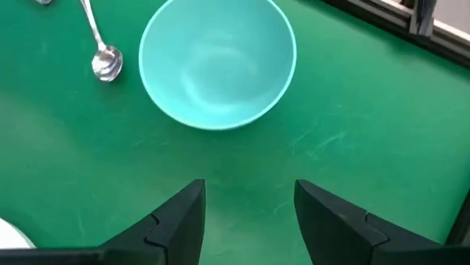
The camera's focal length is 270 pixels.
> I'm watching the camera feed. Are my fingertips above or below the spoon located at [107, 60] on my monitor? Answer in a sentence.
The fingertips appear below the spoon located at [107, 60] in the image.
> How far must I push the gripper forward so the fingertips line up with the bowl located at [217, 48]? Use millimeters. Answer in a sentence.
In the gripper's forward direction, the gap from the tips to the bowl located at [217, 48] measures 219 mm.
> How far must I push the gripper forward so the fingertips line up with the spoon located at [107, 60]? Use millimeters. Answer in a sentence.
In the gripper's forward direction, the gap from the tips to the spoon located at [107, 60] measures 225 mm.
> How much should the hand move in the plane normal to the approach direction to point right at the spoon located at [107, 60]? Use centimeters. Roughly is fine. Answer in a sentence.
Aligning the claw with the spoon located at [107, 60] in the gripper's frame takes 16 cm to the left and 4 cm up.
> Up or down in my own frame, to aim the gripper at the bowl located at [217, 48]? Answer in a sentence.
For pointing at the bowl located at [217, 48], the required vertical shift in the end effector's frame is up.
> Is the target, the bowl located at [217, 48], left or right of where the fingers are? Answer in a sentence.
In the photo, the bowl located at [217, 48] is found to the left of the gripper.
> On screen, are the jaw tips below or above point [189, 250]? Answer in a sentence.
The jaw tips appear above point [189, 250] in the photo.
